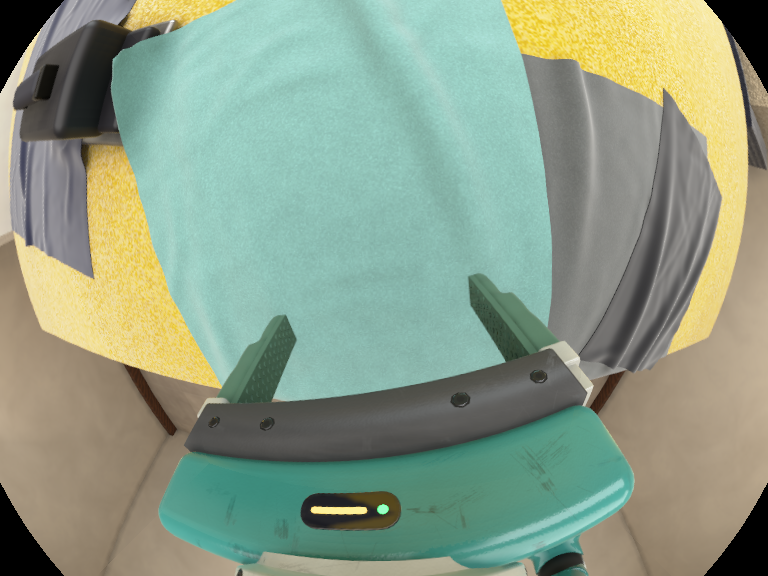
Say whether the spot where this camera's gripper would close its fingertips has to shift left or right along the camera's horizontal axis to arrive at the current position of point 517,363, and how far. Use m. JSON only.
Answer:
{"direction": "right", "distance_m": 0.039}

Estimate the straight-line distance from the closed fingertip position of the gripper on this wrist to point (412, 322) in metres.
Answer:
0.082

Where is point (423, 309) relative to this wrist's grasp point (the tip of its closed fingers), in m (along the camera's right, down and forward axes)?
(0.038, 0.005, 0.069)

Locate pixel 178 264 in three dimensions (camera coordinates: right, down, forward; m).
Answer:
(-0.202, -0.023, 0.198)

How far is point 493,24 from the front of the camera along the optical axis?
0.394 ft

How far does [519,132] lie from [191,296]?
0.335 m

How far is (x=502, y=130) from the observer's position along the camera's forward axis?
0.529 ft

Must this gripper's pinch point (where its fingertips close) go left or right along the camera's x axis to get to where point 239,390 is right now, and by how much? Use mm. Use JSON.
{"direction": "left", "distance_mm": 57}

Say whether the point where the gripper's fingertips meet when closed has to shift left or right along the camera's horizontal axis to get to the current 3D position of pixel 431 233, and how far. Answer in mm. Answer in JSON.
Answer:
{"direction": "right", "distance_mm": 41}

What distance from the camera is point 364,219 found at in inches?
7.53

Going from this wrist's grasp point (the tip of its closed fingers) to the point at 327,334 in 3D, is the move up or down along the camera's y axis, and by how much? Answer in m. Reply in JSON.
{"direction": "down", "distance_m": 0.030}

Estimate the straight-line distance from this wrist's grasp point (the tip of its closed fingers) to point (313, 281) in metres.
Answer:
0.082

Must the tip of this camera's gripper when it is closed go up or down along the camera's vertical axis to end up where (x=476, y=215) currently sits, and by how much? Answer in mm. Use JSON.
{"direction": "up", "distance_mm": 68}

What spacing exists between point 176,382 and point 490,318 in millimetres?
1968

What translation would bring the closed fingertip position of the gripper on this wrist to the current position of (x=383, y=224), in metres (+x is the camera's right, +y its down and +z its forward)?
(0.004, -0.061, 0.041)

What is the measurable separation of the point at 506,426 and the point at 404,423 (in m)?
0.023

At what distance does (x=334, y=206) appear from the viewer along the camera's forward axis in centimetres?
18.6

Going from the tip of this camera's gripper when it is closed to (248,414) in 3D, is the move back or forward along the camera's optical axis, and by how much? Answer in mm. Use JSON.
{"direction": "back", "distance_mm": 90}

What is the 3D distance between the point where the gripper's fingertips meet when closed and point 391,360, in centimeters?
11.2

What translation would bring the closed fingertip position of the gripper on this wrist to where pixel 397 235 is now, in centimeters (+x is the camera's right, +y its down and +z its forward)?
(1.4, -5.4, 4.5)
